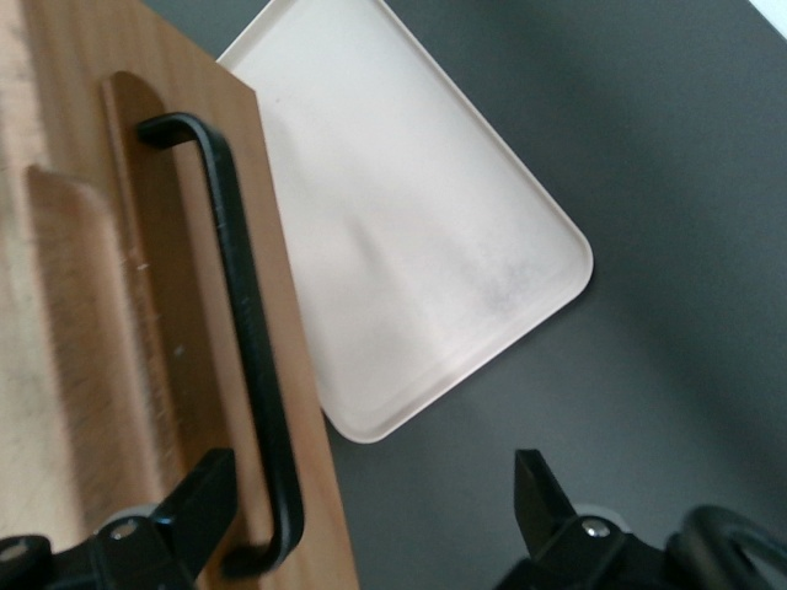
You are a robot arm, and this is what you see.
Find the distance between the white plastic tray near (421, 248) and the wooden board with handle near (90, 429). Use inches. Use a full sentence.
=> The straight-line distance between the white plastic tray near (421, 248) and the wooden board with handle near (90, 429) is 11.8 inches.
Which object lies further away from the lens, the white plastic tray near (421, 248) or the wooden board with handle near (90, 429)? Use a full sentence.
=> Of the two, the white plastic tray near (421, 248) and the wooden board with handle near (90, 429), the farther is the white plastic tray.
